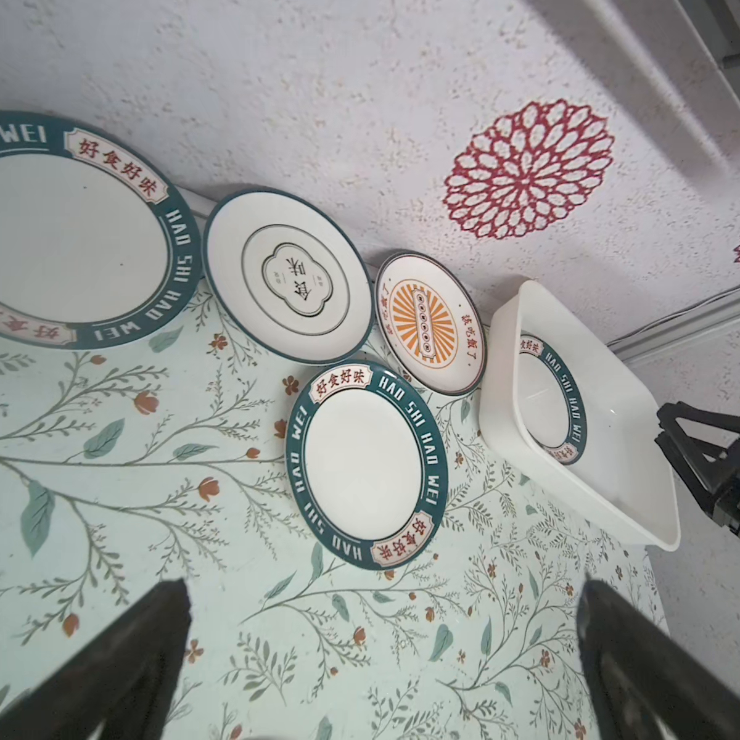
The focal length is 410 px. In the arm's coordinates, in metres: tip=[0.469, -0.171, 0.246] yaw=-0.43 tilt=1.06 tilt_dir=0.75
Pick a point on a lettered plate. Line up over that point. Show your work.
Lettered plate: pixel (40, 229)
Going straight down, the gripper lands at: (166, 600)
Gap right in the image ≈ -0.133 m
Gap up in the image ≈ 0.224 m
Image right, in the arm's axes = (cos(yaw), sin(yaw)) = (cos(-0.43), sin(-0.43)) = (0.909, -0.417)
Image up, in the arm's axes = (-sin(yaw), cos(yaw)) = (0.417, 0.909)
Move = gap right * image right + gap up * image up = -0.133 * (0.909, -0.417) + 0.224 * (0.417, 0.909) = (-0.027, 0.259) m
Target = tip + move = (0.469, -0.171) + (-0.027, 0.259) = (0.442, 0.088) m
Distance to move = sqrt((-0.027)^2 + 0.259^2) = 0.260 m
Lined up already (within 0.02 m)? 0.260 >= 0.02, so no
